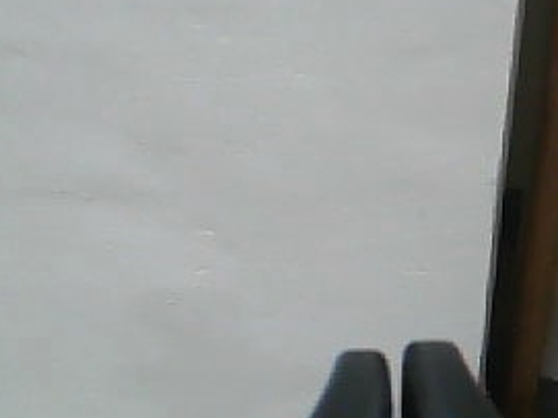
Prompt: I'm trying to figure out if the spot at pixel [219, 359] or the spot at pixel [462, 1] is closer to the camera. Which?
[A] the spot at pixel [462, 1] [B] the spot at pixel [219, 359]
Response: [A]

Prompt: What's the distance from my viewpoint to the spot at pixel [379, 227]?
[A] 0.448 metres [B] 0.218 metres [C] 0.921 metres
Response: [C]

Prompt: Which is further off, the spot at pixel [528, 64] or the spot at pixel [93, 79]?
[A] the spot at pixel [528, 64] [B] the spot at pixel [93, 79]
Response: [A]

Prompt: How far away does the spot at pixel [31, 303] sit from the point where this was shot?
[A] 1.537 metres [B] 1.000 metres [C] 0.651 metres [D] 0.424 metres
Response: [B]

Prompt: Can you tell if the spot at pixel [297, 206] is more than 2 metres away from the camera?
[A] Yes [B] No
Response: [B]

Prompt: For the log: distance between the spot at pixel [31, 303] and the spot at pixel [462, 1]?
[A] 0.952 metres [B] 0.497 metres [C] 1.824 metres
Response: [B]

